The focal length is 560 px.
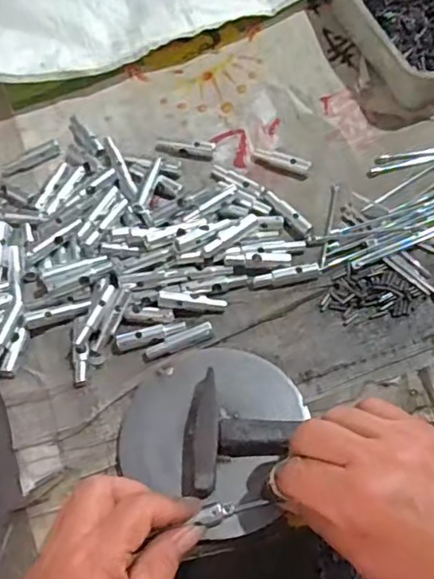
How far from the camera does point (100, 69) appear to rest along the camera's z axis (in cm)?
53.4

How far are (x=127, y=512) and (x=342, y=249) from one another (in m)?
0.256

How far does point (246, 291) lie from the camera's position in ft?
1.393

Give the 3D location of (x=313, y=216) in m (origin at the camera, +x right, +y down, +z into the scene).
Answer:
(0.078, -0.058, 0.459)

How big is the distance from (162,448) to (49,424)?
0.085m

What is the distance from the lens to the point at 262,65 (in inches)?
21.21

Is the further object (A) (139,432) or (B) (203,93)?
(B) (203,93)

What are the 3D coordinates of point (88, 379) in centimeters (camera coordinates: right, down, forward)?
(-9.2, 6.5, 39.9)

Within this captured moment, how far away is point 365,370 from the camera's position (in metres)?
0.386

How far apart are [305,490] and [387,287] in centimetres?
19.0

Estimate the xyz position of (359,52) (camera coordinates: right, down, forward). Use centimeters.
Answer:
(13.4, -22.0, 54.8)

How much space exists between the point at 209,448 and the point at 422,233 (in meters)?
0.238

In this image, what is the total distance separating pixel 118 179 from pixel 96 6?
203 mm

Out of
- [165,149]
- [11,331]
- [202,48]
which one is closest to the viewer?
[11,331]

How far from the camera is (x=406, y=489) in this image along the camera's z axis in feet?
0.849

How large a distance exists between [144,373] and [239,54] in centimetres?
32.7

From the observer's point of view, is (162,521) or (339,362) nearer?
(162,521)

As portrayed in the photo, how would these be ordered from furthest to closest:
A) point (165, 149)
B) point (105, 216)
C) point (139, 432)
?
1. point (165, 149)
2. point (105, 216)
3. point (139, 432)

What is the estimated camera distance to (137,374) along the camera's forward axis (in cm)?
39.5

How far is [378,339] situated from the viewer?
15.67 inches

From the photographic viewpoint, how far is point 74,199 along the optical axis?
0.471 m

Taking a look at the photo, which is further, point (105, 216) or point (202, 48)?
point (202, 48)

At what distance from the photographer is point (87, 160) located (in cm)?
50.0
